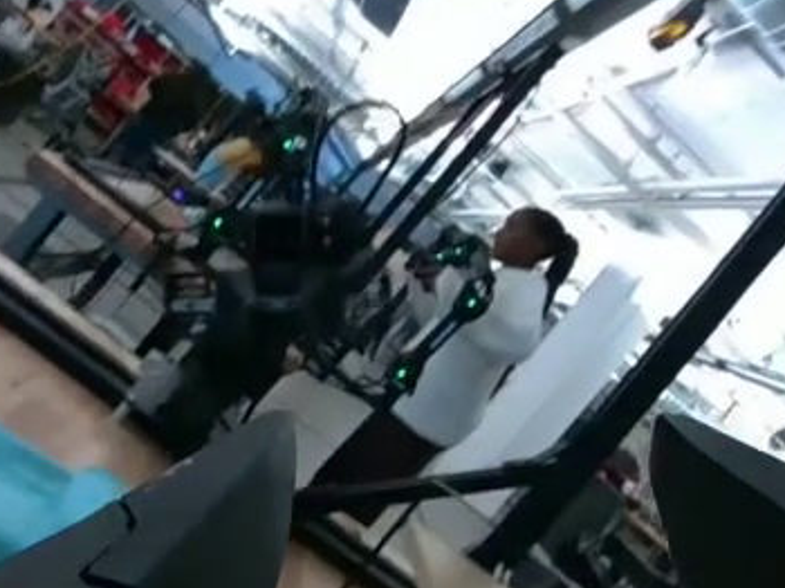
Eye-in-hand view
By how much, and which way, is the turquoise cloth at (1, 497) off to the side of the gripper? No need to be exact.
0.26 m to the left
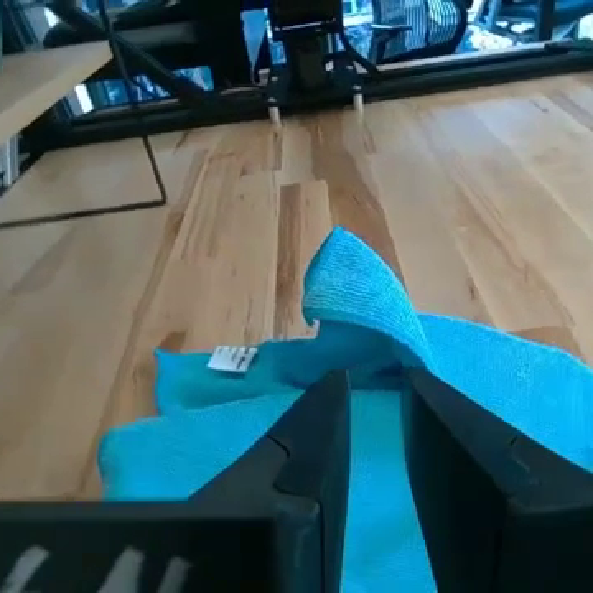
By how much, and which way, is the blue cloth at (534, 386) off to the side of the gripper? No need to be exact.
0.08 m to the right
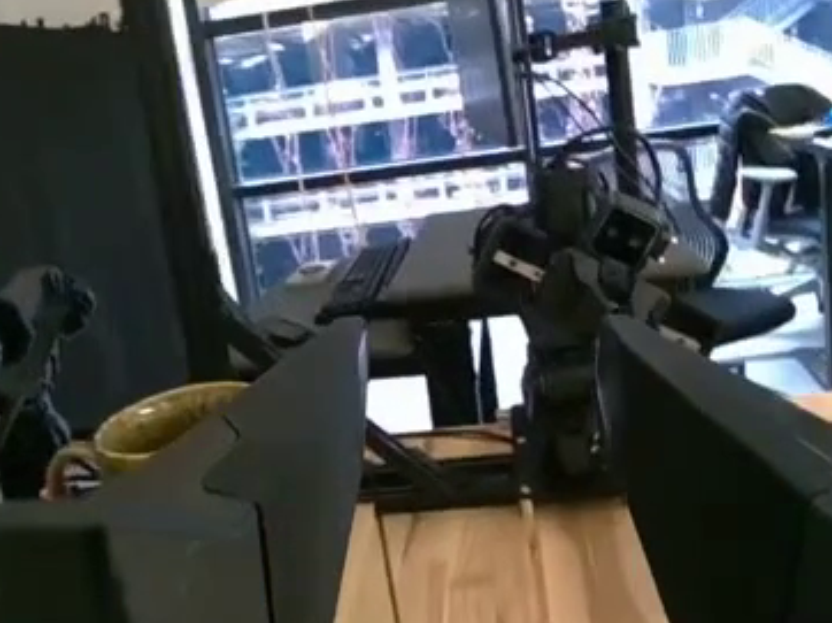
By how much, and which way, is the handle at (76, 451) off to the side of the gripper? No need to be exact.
0.22 m to the left
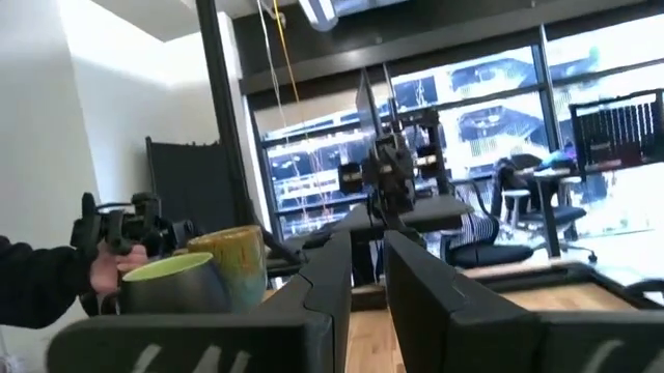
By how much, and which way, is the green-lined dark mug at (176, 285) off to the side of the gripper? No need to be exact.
0.16 m to the left
